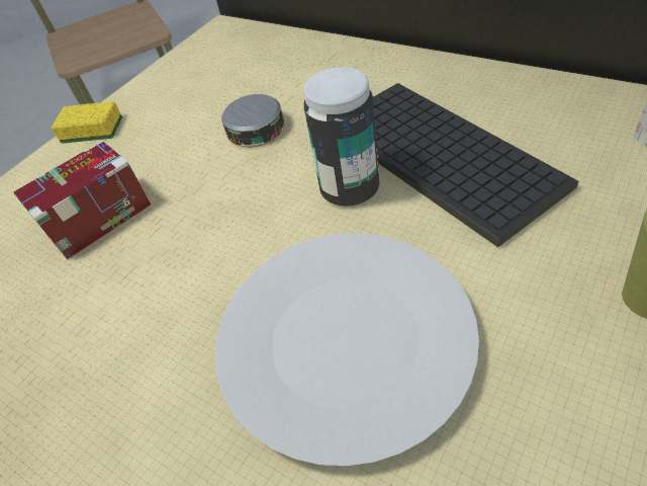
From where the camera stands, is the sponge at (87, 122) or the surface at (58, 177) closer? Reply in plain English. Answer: The surface at (58, 177) is closest.
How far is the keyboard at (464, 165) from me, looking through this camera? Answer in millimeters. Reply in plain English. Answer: It's about 618 millimeters away.
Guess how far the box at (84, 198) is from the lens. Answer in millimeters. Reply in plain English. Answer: Looks like 604 millimeters.
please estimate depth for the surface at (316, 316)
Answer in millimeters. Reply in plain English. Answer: Maybe 520 millimeters.
